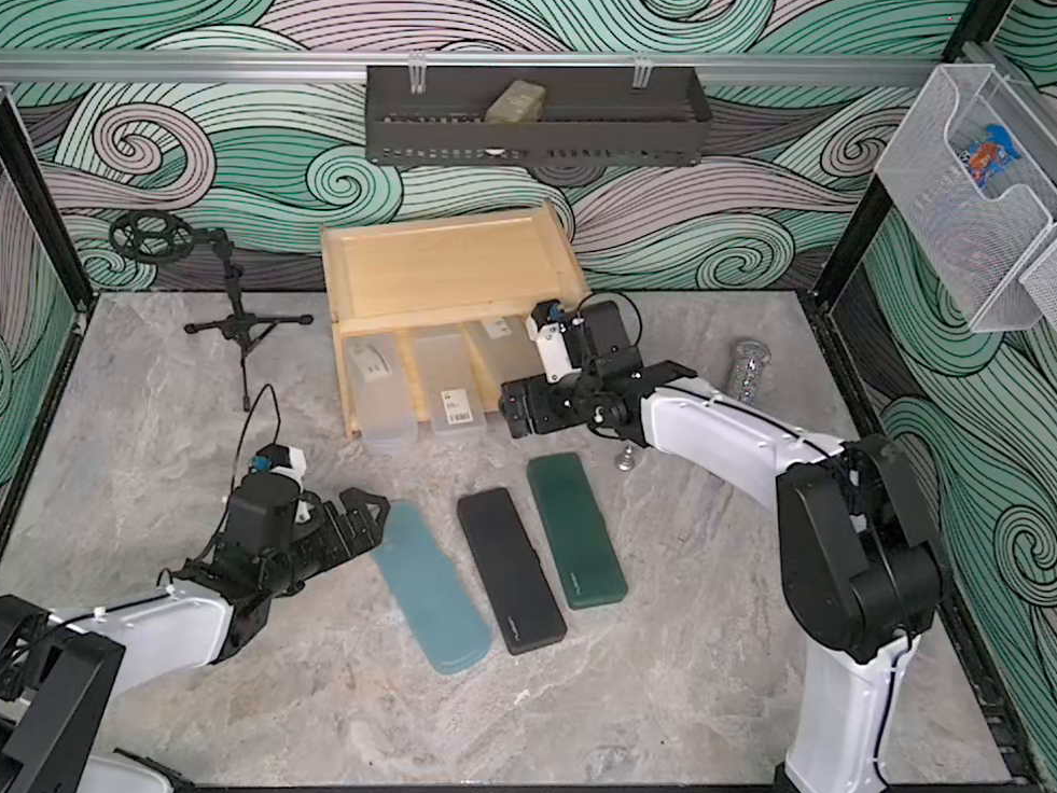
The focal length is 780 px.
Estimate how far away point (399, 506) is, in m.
0.995
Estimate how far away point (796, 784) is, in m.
0.650
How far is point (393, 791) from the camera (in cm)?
80.1
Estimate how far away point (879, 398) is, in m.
1.143
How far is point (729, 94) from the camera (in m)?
1.021
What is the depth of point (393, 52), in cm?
97.6
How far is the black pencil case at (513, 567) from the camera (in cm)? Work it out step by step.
Edges: (487, 489), (539, 645)
True span ≈ 19.7 cm
Apparent span = √((539 − 487)² + (645 − 489)²) = 164 px
Distance from the camera = focal length × true span ÷ apparent span = 780 × 19.7 ÷ 164 = 93.7 cm
